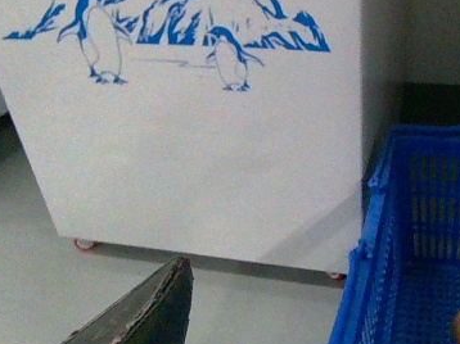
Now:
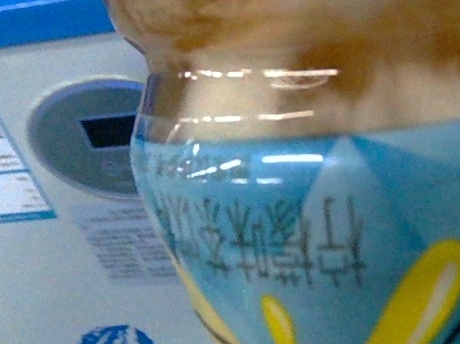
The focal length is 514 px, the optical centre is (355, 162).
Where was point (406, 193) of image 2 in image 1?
out of view
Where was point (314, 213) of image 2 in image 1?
out of view
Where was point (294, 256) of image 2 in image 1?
out of view
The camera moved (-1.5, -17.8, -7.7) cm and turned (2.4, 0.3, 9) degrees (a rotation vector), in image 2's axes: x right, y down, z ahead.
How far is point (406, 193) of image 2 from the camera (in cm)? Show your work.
Match in image 1: out of view, so can't triangulate
Estimated depth: about 5.5 cm
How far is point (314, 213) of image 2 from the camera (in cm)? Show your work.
Match in image 1: out of view, so can't triangulate
Estimated depth: about 5.6 cm
